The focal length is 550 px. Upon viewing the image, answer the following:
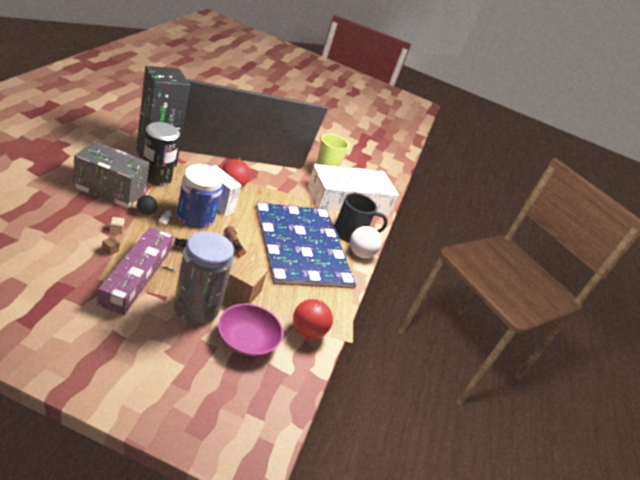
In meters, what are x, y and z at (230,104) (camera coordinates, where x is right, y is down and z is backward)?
(-0.197, -0.298, -1.215)

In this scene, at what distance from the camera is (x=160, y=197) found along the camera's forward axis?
1147 millimetres

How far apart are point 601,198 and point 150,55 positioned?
1.608 m

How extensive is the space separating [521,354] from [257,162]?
170.7 centimetres

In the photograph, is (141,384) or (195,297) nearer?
(141,384)

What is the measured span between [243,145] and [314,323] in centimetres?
56.5

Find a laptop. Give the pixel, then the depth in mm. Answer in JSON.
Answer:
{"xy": [249, 125], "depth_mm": 1269}

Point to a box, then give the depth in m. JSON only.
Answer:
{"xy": [110, 174], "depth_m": 1.053}

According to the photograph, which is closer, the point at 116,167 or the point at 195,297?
the point at 195,297

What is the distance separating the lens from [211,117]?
4.060 feet

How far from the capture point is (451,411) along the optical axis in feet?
6.937

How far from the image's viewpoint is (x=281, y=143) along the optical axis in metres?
1.325

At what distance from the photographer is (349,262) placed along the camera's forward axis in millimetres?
1164

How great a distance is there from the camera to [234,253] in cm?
107.8

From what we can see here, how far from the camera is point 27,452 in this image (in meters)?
1.545

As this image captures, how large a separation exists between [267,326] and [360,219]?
1.157 feet

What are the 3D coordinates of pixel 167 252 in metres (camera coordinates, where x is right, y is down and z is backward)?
(-0.278, 0.023, -1.007)

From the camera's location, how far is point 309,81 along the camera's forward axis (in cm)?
188.3
